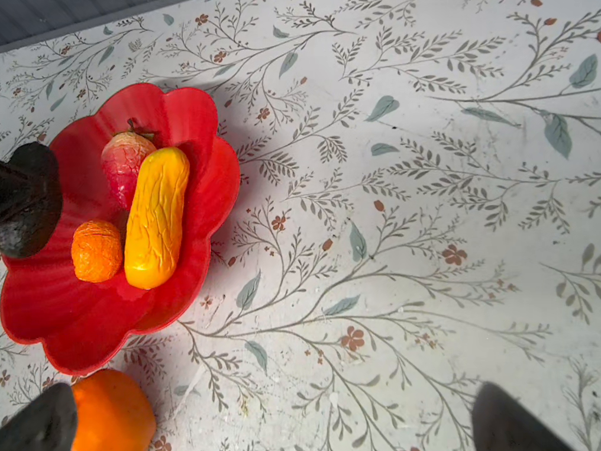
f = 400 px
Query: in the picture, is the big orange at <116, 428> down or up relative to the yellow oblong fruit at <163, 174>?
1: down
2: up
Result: 1: down
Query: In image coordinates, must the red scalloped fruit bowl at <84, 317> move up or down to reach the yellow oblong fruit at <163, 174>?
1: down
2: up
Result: 2: up
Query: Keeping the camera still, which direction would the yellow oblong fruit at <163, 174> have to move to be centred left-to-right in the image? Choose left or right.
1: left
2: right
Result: 2: right
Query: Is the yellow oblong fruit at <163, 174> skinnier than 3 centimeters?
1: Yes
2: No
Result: 2: No
